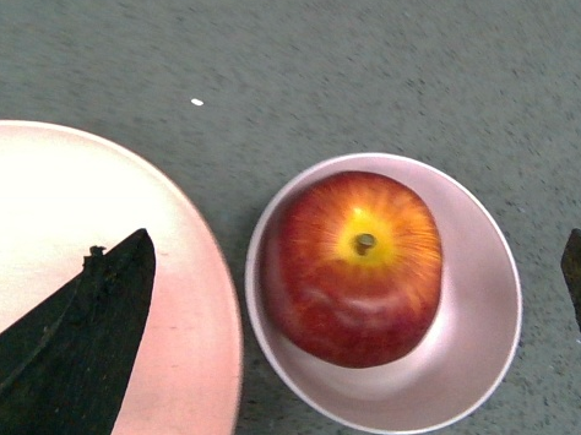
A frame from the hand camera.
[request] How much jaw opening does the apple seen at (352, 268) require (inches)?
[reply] 2.8 inches.
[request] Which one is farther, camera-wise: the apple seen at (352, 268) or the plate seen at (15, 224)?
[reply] The plate.
